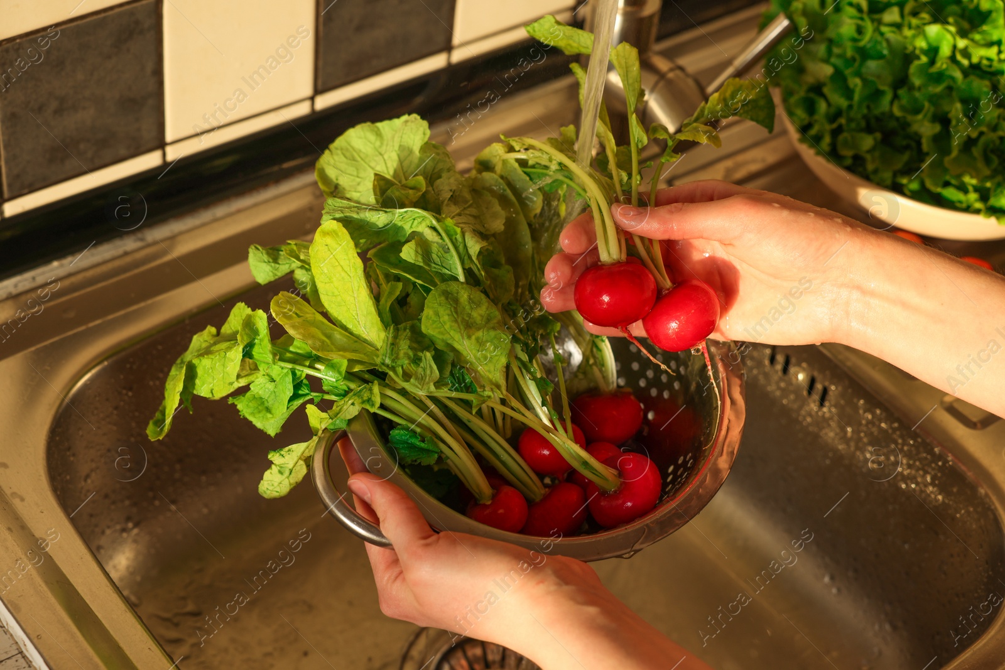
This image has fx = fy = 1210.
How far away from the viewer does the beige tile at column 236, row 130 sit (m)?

Maybe 0.714m.

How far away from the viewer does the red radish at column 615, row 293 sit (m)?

Maybe 0.591m.

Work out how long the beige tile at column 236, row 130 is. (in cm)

It comes to about 9.0cm.

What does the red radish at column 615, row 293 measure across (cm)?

It measures about 4.0cm.

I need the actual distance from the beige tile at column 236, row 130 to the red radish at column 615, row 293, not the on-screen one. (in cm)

Around 26.6cm, point to point.

